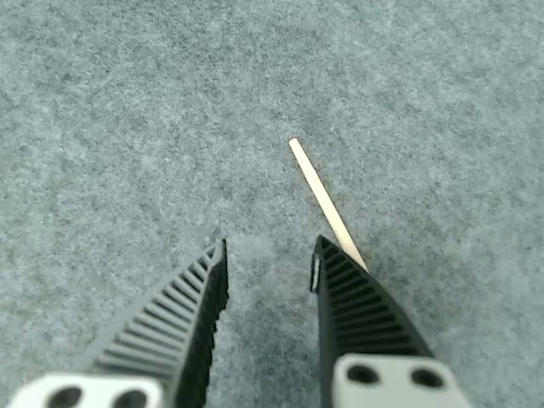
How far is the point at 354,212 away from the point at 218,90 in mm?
87

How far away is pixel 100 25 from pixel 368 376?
0.651ft

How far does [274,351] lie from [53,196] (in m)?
0.112

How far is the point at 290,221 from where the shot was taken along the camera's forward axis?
170 mm

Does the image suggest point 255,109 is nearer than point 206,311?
No

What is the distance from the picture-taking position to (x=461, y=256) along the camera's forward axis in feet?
0.571

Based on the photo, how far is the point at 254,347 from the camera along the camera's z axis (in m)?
0.153

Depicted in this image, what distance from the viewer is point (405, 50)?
0.686 feet

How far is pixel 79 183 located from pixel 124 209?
0.023m

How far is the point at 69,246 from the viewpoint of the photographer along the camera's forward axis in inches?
6.19

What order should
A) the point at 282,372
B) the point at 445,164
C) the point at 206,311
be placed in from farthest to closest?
the point at 445,164
the point at 282,372
the point at 206,311

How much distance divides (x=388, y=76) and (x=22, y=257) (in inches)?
7.47

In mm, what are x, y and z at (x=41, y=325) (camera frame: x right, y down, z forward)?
(-88, 46, 148)

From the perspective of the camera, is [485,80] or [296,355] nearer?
[296,355]

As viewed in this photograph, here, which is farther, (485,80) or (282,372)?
(485,80)

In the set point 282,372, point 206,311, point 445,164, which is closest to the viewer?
point 206,311

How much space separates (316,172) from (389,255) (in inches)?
1.95

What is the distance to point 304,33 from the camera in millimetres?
205

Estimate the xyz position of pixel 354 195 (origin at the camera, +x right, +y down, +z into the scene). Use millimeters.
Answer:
(39, -5, 178)

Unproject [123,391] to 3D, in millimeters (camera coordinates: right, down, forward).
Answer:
(-27, 34, 71)

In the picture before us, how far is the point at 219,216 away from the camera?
0.167 meters

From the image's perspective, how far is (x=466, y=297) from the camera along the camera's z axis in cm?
16.8

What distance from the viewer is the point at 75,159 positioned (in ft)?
0.554
